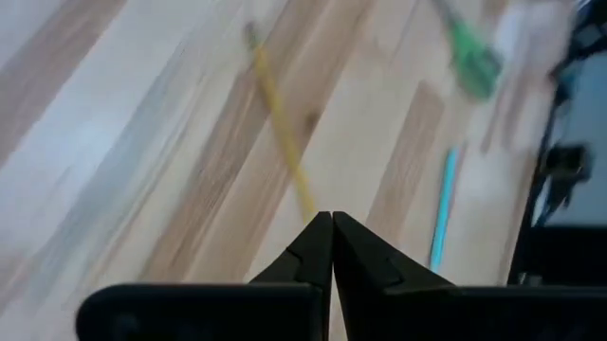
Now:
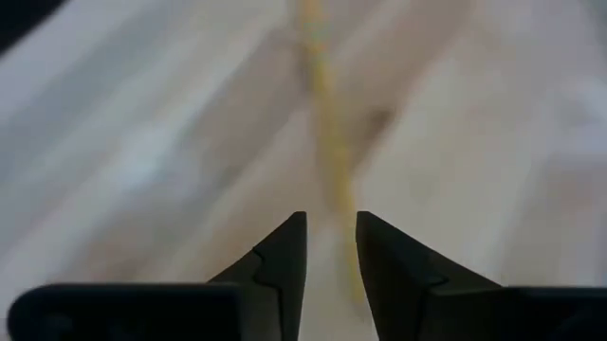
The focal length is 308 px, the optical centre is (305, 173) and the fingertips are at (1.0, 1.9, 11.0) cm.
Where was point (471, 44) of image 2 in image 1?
[362, 58]
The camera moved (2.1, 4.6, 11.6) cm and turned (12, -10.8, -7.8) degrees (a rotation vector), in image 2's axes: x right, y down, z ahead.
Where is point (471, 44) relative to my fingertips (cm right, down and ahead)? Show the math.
Match in image 1: (362, 58)
Lens distortion: small
Corrected for the turn = (362, 58) rotated by (-12, 10.8, 7.8) degrees = (431, 135)
Disparity in y = 135 - 44 = 91 px
Pixels from centre = 135 - 173 = -38 px
Depth = (focal length × move down - pixels from centre × move ahead) / disparity = (308 × 4.6 - (-38) × 11.6) / 91 = (1416.8 - (-440.8)) / 91 = 1857.6 / 91 = 20.4 cm
Right of the camera ≈ 11.1 cm
Down from the camera ≈ -8.7 cm
Offset = (right, down, depth) - fingertips = (11.1, -8.7, 20.4) - (1.0, 1.9, 11.0) = (10.1, -10.6, 9.4) cm
If I closed now, would that point be between the fingertips? no
